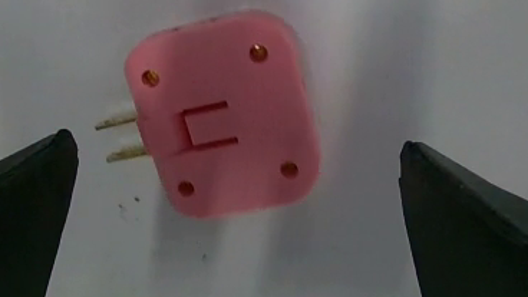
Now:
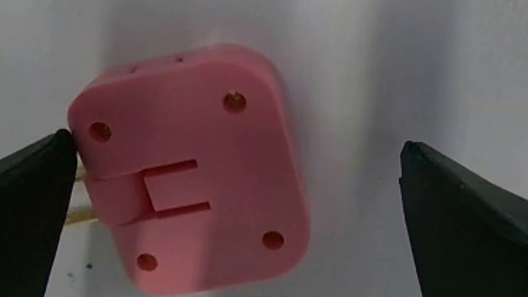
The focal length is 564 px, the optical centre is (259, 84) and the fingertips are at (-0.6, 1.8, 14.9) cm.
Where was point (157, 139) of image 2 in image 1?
[194, 85]
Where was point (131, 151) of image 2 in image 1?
[174, 94]
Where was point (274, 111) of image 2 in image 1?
[291, 61]
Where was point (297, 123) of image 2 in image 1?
[310, 72]
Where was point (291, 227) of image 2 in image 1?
[305, 159]
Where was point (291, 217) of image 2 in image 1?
[305, 150]
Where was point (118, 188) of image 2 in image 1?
[164, 126]
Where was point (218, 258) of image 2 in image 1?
[244, 186]
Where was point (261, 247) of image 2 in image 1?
[280, 176]
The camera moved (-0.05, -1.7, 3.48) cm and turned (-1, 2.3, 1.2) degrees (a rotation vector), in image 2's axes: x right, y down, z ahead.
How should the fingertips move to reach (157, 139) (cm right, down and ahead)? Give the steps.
Same point in image 1: (194, 85)
Lens distortion: small
Without the rotation = (194, 85) rotated by (1, -2.3, -1.2) degrees = (171, 77)
Shift in y = 77 − 139 = -62 px
Pixels from centre = 77 − 84 = -7 px
Depth = (focal length × move down − pixels from centre × move ahead) / shift = (564 × (-1.7) − (-7) × 3.48) / (-62) = (-958.8 − (-24.36)) / (-62) = -934.44 / (-62) = 15.1 cm
Right of the camera = (x − centre x) × depth / focal length = (157 − 259) × 15.1 / 564 = -2.7 cm
Down from the camera = (y − centre y) × depth / focal length = (139 − 84) × 15.1 / 564 = 1.5 cm
Offset = (right, down, depth) − fingertips = (-2.7, 1.5, 15.1) − (-0.6, 1.8, 14.9) = (-2.1, -0.3, 0.2) cm
If I closed now, would that point be between the fingertips? maybe
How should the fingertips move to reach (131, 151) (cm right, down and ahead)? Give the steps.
Same point in image 1: (174, 94)
Lens distortion: small
Without the rotation = (174, 94) rotated by (1, -2.3, -1.2) degrees = (151, 86)
Shift in y = 86 − 151 = -65 px
Pixels from centre = 86 − 84 = 2 px
Depth = (focal length × move down − pixels from centre × move ahead) / shift = (564 × (-1.7) − 2 × 3.48) / (-65) = (-958.8 − 6.96) / (-65) = -965.76 / (-65) = 14.9 cm
Right of the camera = (x − centre x) × depth / focal length = (131 − 259) × 14.9 / 564 = -3.4 cm
Down from the camera = (y − centre y) × depth / focal length = (151 − 84) × 14.9 / 564 = 1.8 cm
Offset = (right, down, depth) − fingertips = (-3.4, 1.8, 14.9) − (-0.6, 1.8, 14.9) = (-2.8, 0.0, 0.0) cm
If I closed now, would that point be between the fingertips? maybe
